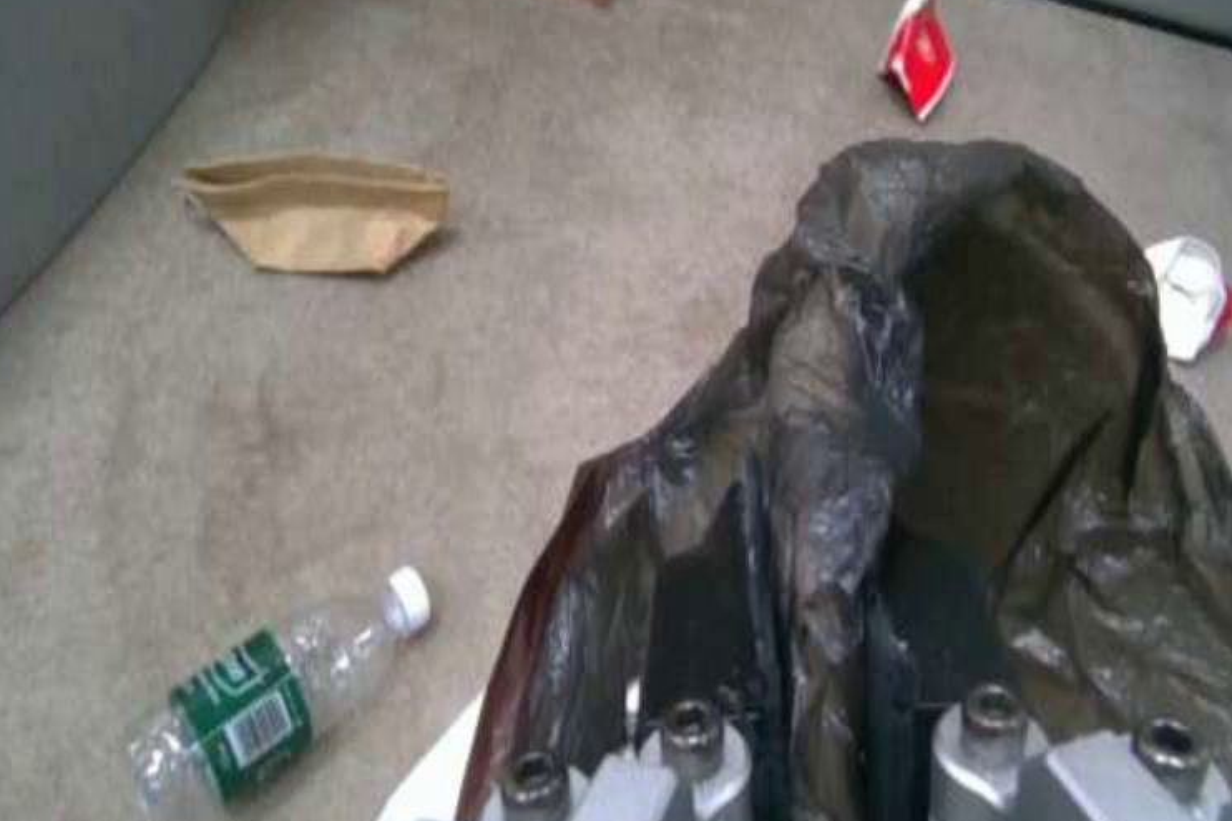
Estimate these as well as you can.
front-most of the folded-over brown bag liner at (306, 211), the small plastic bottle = small plastic bottle
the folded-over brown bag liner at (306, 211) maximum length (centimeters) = 20.5
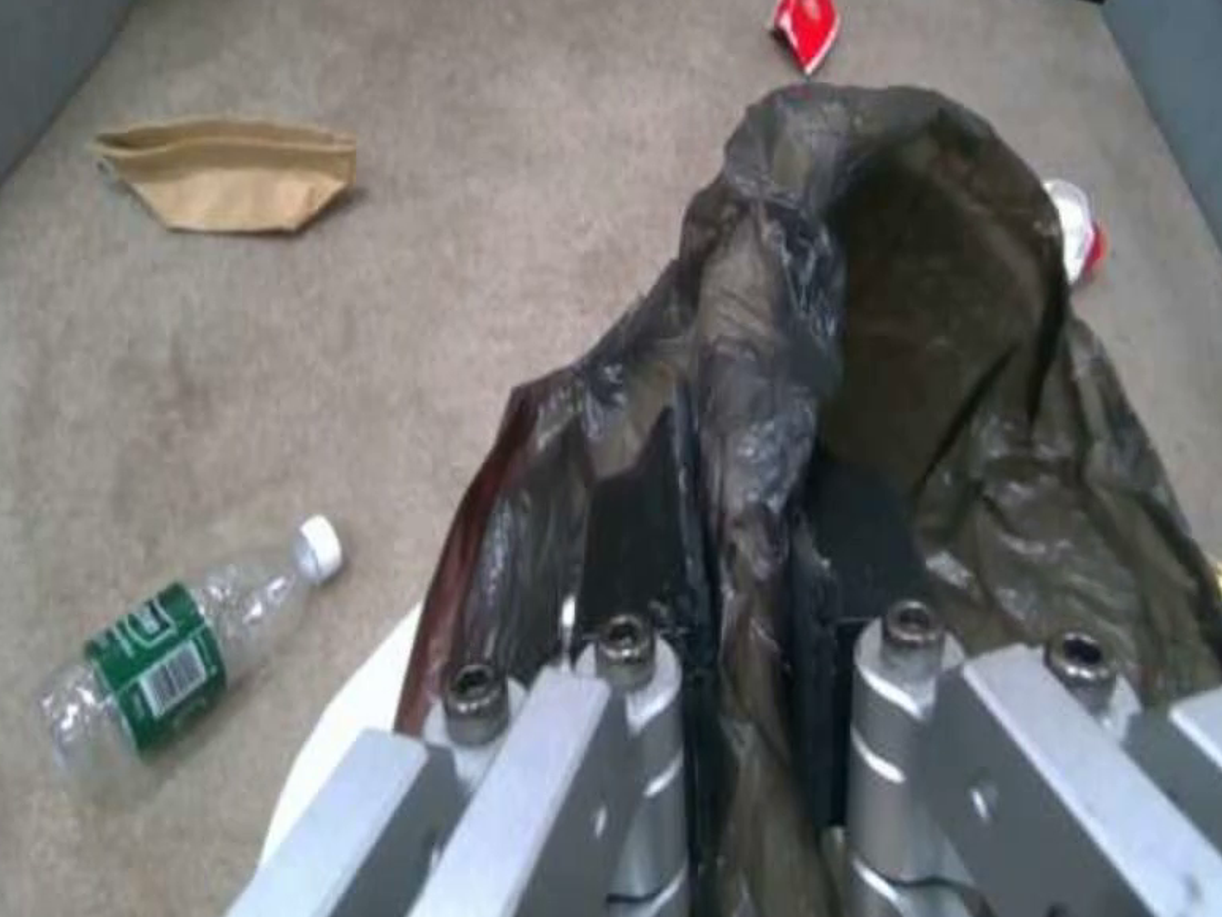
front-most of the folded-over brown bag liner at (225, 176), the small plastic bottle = small plastic bottle
